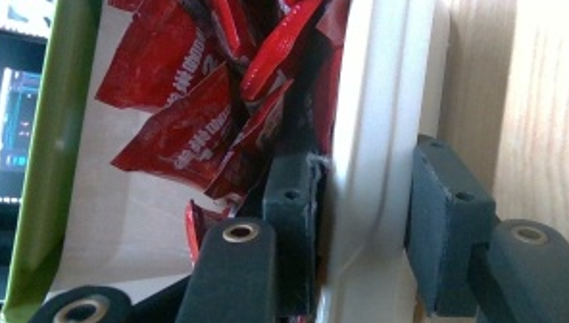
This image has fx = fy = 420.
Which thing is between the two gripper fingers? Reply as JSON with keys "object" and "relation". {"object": "white container wall", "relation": "between the gripper fingers"}
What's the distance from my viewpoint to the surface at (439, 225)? 7.3 cm
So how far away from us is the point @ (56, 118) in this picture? 16.6 cm
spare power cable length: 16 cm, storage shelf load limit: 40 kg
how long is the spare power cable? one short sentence The spare power cable is 16 cm long.
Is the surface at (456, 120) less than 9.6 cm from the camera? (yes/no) no
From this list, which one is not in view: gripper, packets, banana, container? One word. Banana
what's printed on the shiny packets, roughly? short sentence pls They have pale, whitish lettering printed on them.
